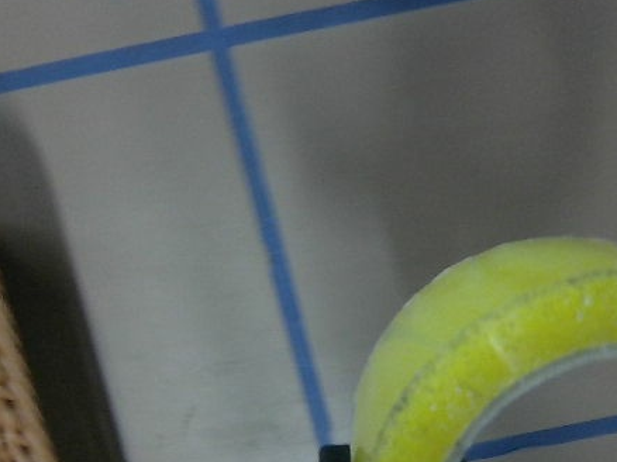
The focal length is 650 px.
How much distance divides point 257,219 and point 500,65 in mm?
143

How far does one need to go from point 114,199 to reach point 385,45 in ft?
0.506

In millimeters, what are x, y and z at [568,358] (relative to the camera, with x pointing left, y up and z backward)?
(-50, -24, -122)

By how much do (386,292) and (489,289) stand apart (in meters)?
0.200

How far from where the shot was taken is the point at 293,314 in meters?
0.337

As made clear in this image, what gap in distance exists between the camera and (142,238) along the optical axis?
33.4cm

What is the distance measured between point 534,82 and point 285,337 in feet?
0.591

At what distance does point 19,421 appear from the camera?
1.052 ft

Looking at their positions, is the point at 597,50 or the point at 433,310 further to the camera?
the point at 597,50

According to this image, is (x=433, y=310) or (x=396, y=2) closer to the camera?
(x=433, y=310)

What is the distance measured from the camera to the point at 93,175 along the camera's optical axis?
0.331m

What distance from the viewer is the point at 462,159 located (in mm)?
327

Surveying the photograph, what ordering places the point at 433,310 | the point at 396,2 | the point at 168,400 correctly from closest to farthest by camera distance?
the point at 433,310 → the point at 396,2 → the point at 168,400

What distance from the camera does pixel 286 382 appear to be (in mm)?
341

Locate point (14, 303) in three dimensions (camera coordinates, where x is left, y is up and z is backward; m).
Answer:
(0.150, -0.037, -0.339)

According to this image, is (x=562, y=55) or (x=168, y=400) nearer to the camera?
(x=562, y=55)

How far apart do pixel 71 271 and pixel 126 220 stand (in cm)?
3.9

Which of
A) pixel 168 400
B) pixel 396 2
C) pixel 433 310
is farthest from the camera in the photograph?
pixel 168 400

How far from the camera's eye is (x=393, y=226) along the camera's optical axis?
33.2 centimetres

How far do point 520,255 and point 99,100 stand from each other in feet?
0.798

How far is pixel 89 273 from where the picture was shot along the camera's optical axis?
0.336 m

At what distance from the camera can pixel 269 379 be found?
0.341 metres

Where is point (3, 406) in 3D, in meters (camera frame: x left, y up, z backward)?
(0.149, -0.086, -0.324)
